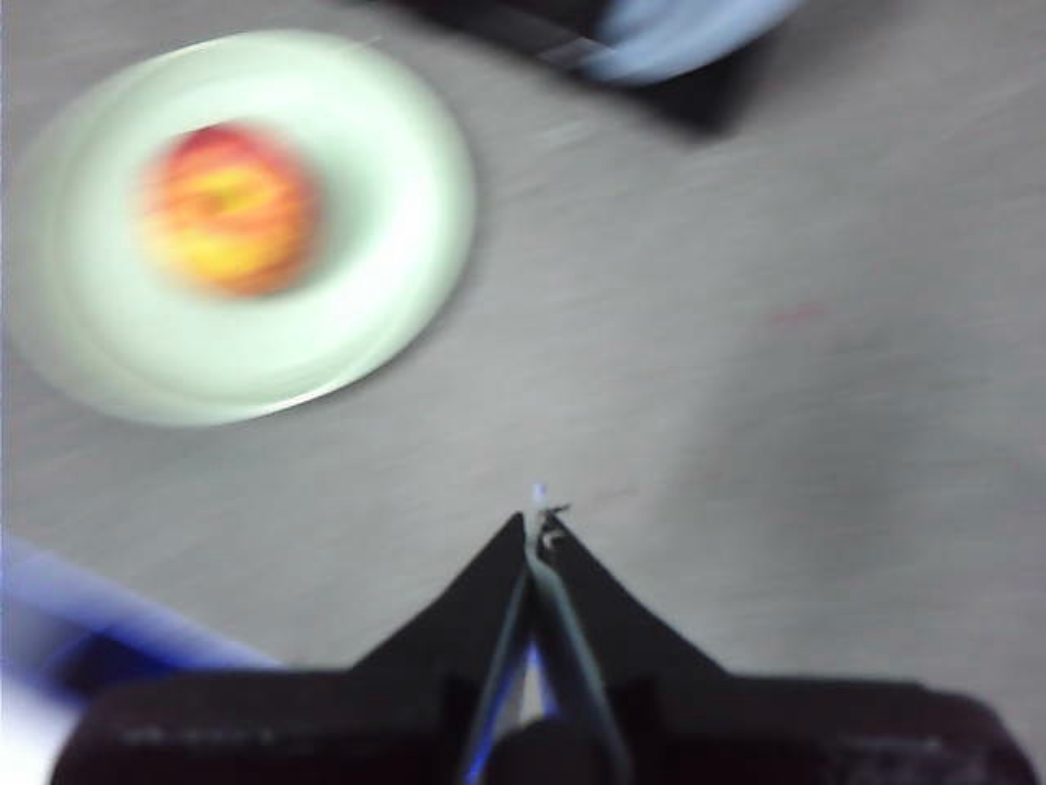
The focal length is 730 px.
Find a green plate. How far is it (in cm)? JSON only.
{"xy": [147, 347], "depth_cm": 35.3}
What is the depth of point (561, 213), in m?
0.392
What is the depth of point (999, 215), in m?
0.412
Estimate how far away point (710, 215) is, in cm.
39.9
